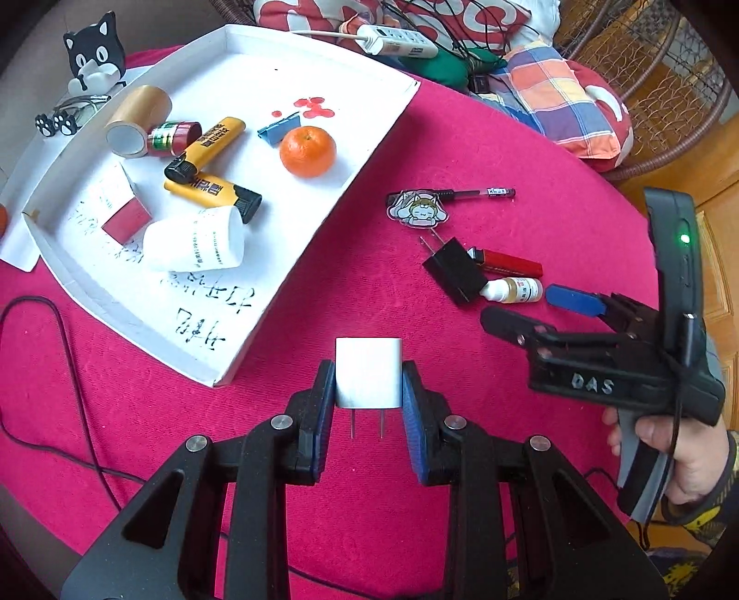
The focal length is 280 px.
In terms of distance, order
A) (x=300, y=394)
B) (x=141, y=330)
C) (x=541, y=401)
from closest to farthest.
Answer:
1. (x=300, y=394)
2. (x=141, y=330)
3. (x=541, y=401)

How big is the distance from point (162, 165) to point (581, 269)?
42.8cm

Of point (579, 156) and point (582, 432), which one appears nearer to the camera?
point (582, 432)

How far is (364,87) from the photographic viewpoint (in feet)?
0.768

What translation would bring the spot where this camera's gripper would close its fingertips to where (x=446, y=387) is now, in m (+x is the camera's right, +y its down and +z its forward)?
(0.056, 0.025, 0.055)

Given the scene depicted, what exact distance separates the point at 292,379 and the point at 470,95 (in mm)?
487

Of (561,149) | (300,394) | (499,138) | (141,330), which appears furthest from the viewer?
(561,149)

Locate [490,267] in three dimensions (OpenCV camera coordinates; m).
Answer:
(0.097, -0.027, 0.206)

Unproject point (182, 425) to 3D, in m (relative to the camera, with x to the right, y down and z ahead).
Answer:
(-0.114, 0.077, 0.138)

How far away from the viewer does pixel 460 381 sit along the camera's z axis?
189mm

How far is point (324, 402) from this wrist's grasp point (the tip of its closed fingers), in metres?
0.043

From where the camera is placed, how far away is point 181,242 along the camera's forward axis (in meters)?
0.130

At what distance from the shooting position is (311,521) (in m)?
0.142

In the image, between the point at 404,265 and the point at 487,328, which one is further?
the point at 404,265

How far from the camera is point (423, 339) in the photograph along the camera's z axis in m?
0.190

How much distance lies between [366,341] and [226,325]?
0.099 meters

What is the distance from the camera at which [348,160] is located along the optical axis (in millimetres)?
209

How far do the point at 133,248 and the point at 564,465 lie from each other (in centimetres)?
25.3

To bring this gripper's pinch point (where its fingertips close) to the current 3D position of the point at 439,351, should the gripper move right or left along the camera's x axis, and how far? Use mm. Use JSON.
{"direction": "right", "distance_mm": 51}

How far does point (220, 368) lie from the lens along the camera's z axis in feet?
0.499

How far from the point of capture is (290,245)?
7.12 inches

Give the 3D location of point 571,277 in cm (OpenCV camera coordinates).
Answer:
(22.1, -2.6, 24.7)

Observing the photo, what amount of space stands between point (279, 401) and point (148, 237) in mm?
127

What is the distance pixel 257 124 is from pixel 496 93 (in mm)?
458

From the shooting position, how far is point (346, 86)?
235 millimetres

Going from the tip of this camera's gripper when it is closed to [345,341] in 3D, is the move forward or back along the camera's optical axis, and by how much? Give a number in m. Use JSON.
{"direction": "back", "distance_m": 0.021}

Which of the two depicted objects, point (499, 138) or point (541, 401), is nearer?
point (541, 401)
